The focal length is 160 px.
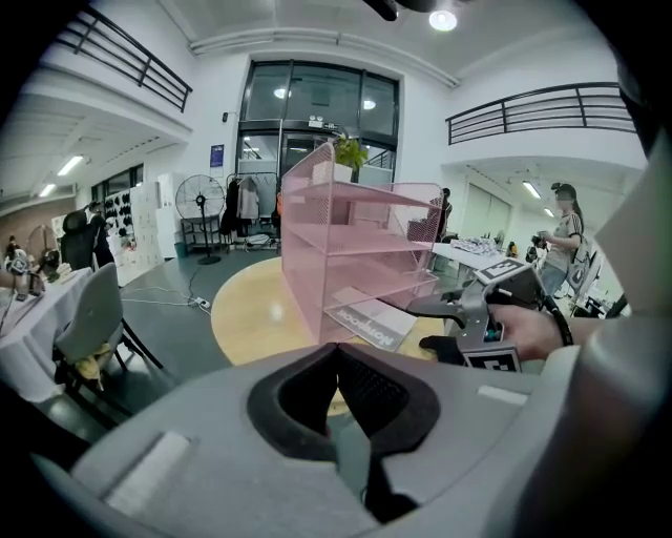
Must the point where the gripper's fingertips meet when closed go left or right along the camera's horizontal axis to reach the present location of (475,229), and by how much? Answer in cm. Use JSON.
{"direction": "right", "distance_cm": 443.7}

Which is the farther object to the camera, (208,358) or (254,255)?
(254,255)

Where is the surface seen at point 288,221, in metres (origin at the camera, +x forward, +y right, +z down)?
(0.350, -0.106, -0.109)

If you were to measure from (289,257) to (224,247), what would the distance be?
3.352 m

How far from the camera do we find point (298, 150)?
2753 mm

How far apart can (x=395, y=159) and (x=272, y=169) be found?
9.086ft

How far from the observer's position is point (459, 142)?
2.480 meters

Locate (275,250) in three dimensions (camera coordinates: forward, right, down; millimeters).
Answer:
(3056, -1175, -354)

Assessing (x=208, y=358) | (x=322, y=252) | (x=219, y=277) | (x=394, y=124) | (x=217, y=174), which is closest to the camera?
(x=322, y=252)

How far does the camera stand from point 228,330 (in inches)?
9.44

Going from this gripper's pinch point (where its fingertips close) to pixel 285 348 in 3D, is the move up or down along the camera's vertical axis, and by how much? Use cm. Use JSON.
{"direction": "down", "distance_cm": 7.1}

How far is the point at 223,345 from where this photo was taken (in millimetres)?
209

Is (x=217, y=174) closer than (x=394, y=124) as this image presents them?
Yes

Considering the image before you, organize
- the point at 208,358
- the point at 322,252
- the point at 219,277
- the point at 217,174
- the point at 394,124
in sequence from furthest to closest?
1. the point at 394,124
2. the point at 217,174
3. the point at 219,277
4. the point at 208,358
5. the point at 322,252

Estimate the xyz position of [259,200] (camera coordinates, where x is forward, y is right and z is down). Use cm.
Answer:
(290.5, -150.9, -138.2)

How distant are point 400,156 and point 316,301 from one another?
402.2 centimetres

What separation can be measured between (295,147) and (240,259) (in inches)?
95.99

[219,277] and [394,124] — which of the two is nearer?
[219,277]

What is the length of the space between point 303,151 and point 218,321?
3.556m

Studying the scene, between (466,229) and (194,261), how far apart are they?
6743mm

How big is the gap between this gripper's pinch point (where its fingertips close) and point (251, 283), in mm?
372

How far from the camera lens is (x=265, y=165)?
2762 mm

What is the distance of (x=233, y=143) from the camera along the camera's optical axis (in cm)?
229.2

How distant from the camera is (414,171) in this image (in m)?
3.067

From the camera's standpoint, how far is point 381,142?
9.584 ft

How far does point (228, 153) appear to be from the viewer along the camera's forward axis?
2278 millimetres

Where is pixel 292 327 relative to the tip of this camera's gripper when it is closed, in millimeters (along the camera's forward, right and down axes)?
(160, -83, 53)
